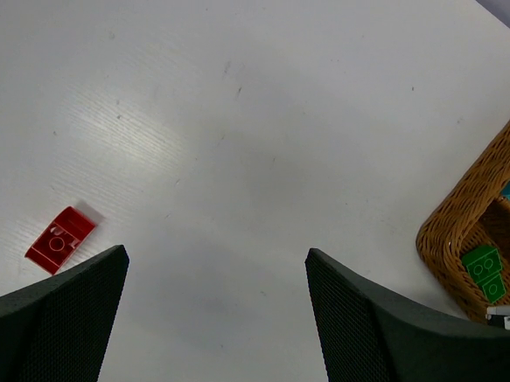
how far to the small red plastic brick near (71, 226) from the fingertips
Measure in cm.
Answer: 22.1 cm
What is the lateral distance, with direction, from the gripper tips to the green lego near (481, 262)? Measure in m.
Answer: right 0.319 m
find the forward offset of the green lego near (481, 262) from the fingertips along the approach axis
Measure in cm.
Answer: 14.3 cm
